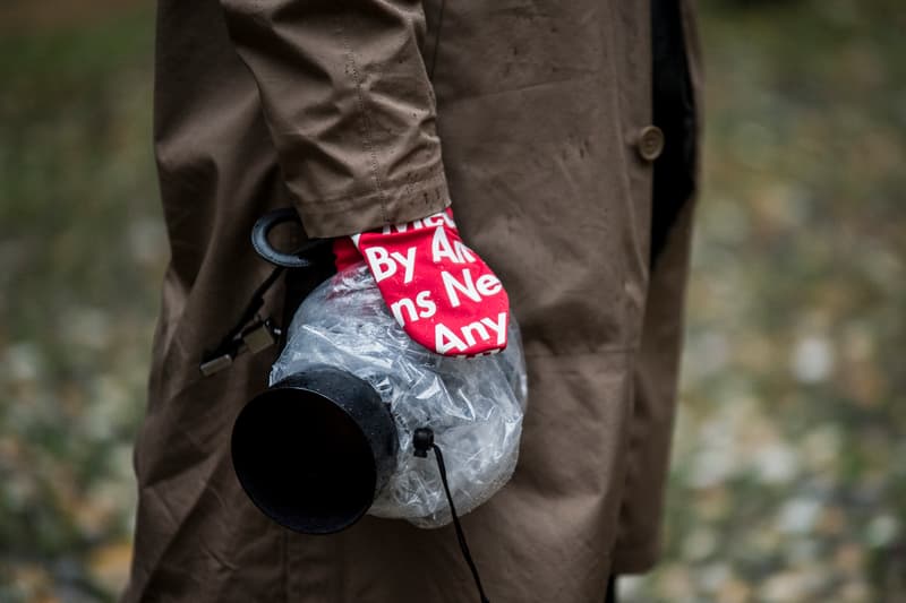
At what distance from the camera does the red glove at <434, 285> appear, in millimeters? Just the number.
1056
How far is the black umbrella handle at <275, 253> from me, looking through this camera, in millimeters? Just the number.
1084
Distance of the clear plastic wrap at <416, 397> from the lens, in millimeters? Just the number.
1069
Find the depth of the black cord at <421, 453>. Use millimeters. Just the number.
1061
What is the Euclidean distance between the red glove at <434, 285> and the clear plastic wrap at <416, 397>, in millimeters? Just the number.
85
From where this photo was taken, how far away is the spot at <595, 223>, in millimeters? Just the number.
1191
Let me know the depth of the spot at <348, 277>. Use millimeters. Just the number.
1078
How far back from the lens is the spot at <541, 259>, in millimeters? Just the number.
1189
